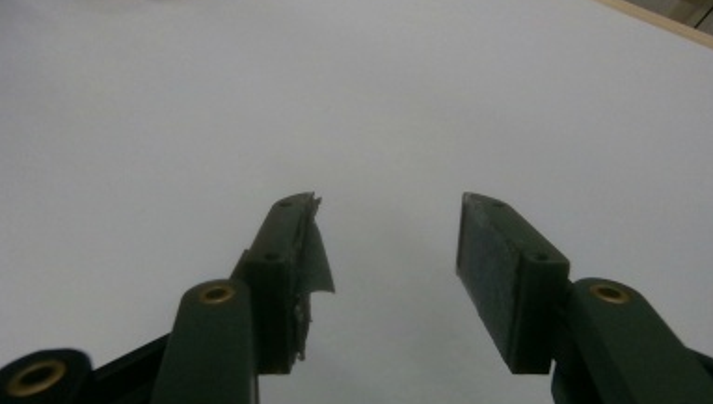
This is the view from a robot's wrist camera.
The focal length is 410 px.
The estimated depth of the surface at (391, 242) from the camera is 194 millimeters.
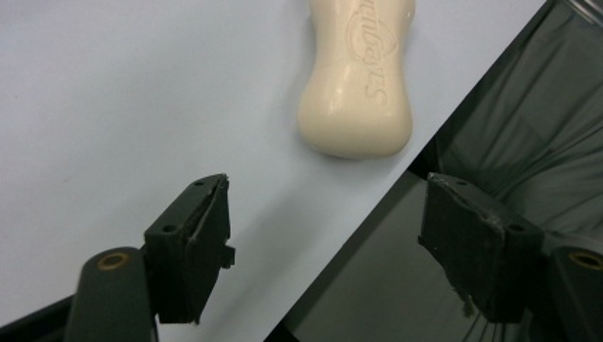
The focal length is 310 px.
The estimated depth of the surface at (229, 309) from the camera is 130 millimeters.
